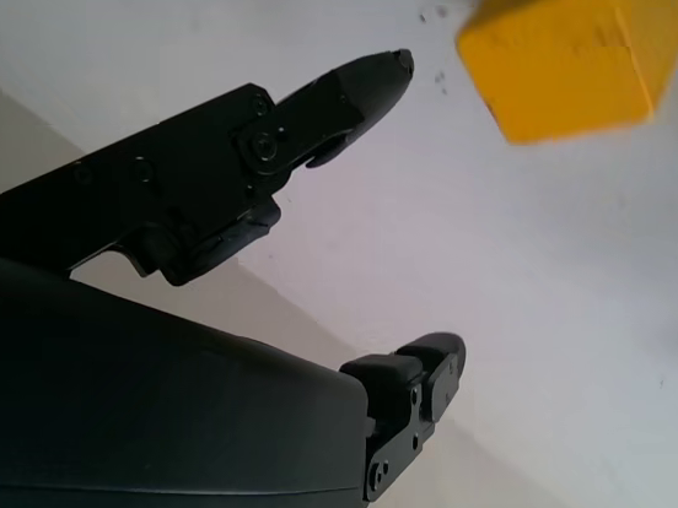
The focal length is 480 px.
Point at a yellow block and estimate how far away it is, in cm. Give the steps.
Location: (569, 50)
Edges: (461, 55), (677, 55)
Apparent size = 677 − 461 = 216 px
Physical size ≈ 6.4 cm
Depth = focal length × physical size / apparent size = 480 × 6.4 / 216 = 14.2 cm
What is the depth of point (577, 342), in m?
0.353
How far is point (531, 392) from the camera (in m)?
0.464
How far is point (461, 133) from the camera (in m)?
0.253
